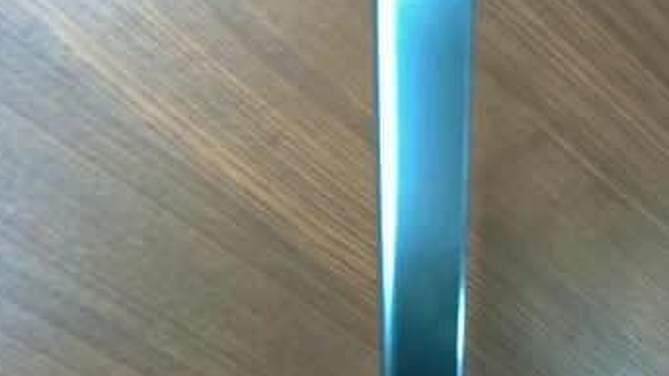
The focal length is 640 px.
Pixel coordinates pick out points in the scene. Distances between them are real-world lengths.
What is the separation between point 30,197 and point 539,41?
0.681 ft

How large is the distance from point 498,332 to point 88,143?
0.185 meters

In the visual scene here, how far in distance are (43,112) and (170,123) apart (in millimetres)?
45

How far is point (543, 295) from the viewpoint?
27.2 cm

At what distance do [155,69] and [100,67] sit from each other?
0.063 ft

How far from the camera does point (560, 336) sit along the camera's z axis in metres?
0.275

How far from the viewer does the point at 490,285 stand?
270 mm

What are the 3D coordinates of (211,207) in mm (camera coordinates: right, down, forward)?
(-48, 8, 262)

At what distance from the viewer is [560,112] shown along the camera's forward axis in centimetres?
25.9

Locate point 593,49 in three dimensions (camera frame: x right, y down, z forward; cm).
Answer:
(10.7, -5.7, 25.4)

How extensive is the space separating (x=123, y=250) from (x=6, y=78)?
0.074 meters

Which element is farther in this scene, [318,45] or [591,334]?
[591,334]

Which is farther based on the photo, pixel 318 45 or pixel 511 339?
pixel 511 339

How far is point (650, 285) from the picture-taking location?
0.893 ft

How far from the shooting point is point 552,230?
267 millimetres

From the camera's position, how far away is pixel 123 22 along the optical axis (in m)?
0.250

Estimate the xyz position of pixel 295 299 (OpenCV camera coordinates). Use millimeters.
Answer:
(-16, 47, 269)

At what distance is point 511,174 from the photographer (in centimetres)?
26.2

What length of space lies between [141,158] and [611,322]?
0.703ft

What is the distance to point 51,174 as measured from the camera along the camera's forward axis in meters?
0.258
